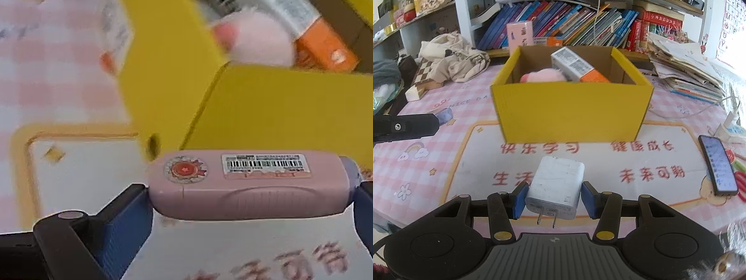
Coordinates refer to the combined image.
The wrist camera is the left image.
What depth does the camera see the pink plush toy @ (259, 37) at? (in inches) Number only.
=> 12.9
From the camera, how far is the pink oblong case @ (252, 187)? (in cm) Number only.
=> 14.2
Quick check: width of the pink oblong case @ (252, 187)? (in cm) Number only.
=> 2.3
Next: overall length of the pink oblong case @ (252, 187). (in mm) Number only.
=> 66
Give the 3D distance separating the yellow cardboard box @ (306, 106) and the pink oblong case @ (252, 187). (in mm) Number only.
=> 169
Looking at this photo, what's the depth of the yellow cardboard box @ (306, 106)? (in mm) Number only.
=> 307
